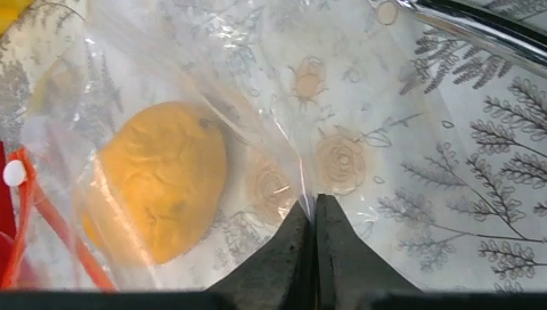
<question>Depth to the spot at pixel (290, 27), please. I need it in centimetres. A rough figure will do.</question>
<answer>22 cm</answer>
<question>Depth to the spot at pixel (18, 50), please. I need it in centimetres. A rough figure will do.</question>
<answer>44 cm</answer>
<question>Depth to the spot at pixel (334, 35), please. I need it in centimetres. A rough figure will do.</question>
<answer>20 cm</answer>
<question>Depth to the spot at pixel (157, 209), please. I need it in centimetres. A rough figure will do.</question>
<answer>23 cm</answer>
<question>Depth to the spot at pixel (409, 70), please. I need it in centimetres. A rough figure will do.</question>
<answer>18 cm</answer>
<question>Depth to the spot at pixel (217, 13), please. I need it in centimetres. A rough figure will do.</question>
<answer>25 cm</answer>
